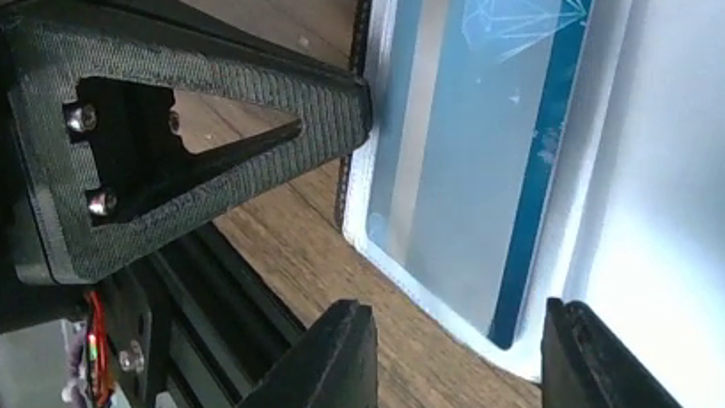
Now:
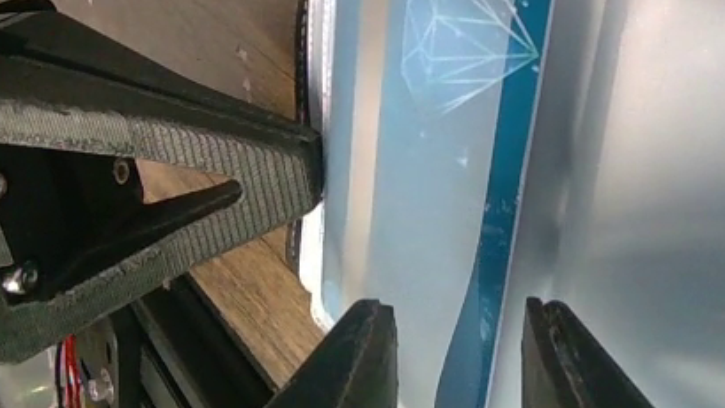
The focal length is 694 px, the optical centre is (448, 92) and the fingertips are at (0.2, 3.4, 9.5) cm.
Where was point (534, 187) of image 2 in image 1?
[574, 124]
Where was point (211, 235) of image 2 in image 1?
[273, 166]
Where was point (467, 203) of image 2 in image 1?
[517, 132]
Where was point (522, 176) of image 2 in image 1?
[566, 113]
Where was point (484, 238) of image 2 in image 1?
[531, 161]
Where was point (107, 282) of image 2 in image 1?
[178, 208]
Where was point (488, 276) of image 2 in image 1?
[533, 195]
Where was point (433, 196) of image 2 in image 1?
[487, 130]
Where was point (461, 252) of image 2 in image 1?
[510, 177]
